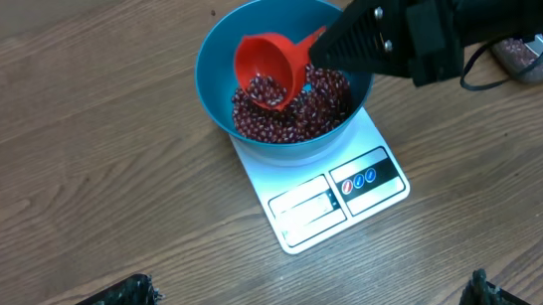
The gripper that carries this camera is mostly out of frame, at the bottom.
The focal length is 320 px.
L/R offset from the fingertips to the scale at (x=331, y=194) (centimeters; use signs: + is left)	-2.0
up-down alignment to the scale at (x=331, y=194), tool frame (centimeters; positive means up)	-9.4
